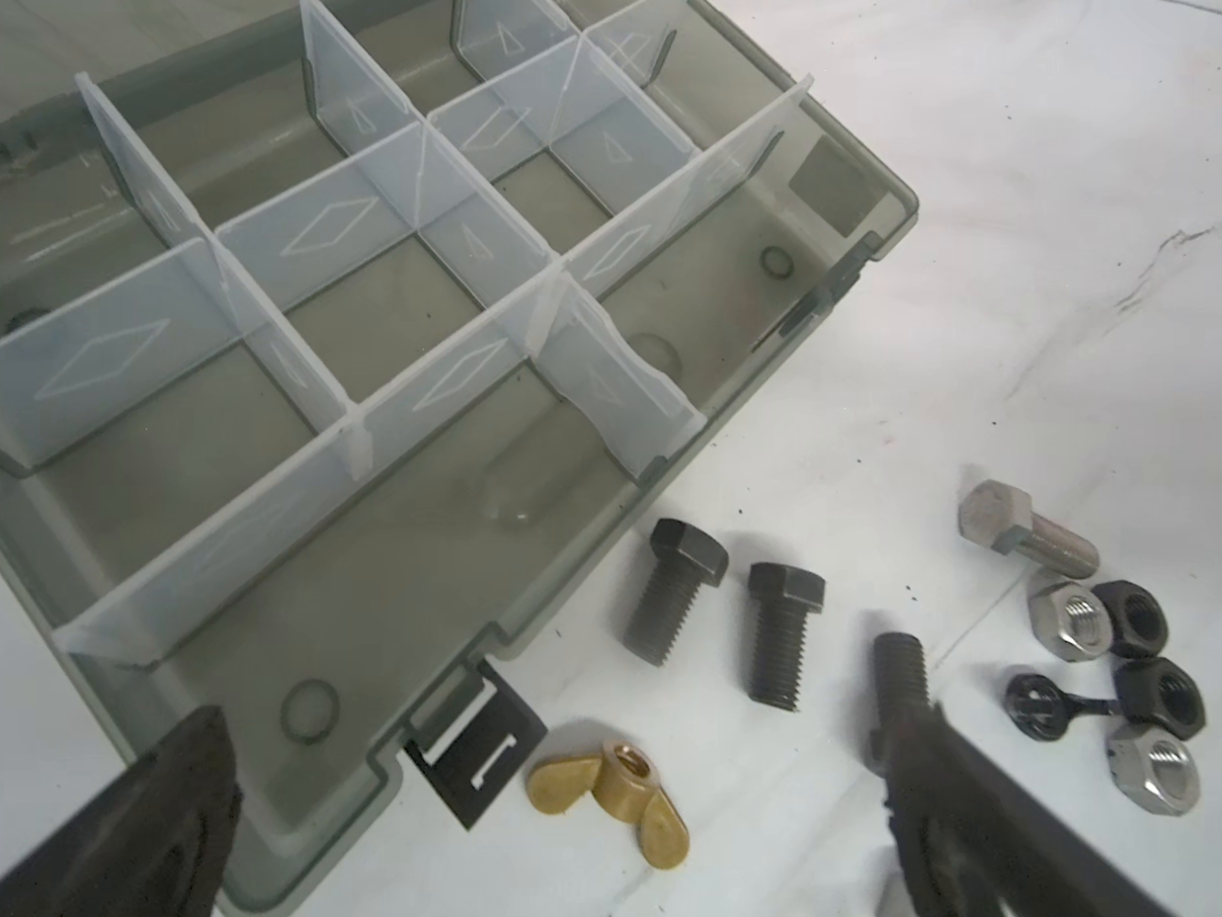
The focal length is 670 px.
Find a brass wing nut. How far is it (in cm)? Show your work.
Pixel: (615, 772)
Edge pixels: (549, 760), (686, 827)
Size in pixels = √((686 - 549)² + (827 - 760)²) = 153 px
Real size ≈ 4.4 cm
Distance from the camera = focal length × real size / size in pixels = 670 × 4.4 / 153 = 19.3 cm
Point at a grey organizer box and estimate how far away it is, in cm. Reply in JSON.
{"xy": [273, 245], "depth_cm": 19.7}
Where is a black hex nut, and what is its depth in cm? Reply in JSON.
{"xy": [1136, 612], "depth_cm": 25.9}
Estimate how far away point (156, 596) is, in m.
0.15
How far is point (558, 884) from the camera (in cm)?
18.6
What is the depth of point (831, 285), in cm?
23.4
